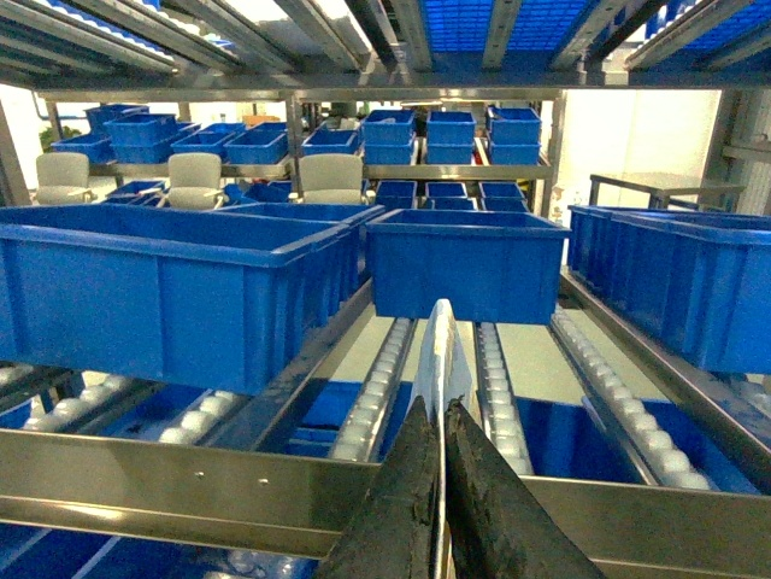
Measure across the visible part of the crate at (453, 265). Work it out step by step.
True span ≈ 32.6 cm
Endpoints: (367, 261), (558, 270)
Apparent span = √((558 - 367)² + (270 - 261)²) = 191 px
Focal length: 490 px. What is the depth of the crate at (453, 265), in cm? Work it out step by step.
Depth = focal length × true span / apparent span = 490 × 32.6 / 191 = 83.6 cm
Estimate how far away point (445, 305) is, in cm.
12.8
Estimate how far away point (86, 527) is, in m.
0.455
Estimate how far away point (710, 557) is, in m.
0.361
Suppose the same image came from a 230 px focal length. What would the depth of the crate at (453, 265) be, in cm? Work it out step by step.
Depth = focal length × true span / apparent span = 230 × 32.6 / 191 = 39.3 cm
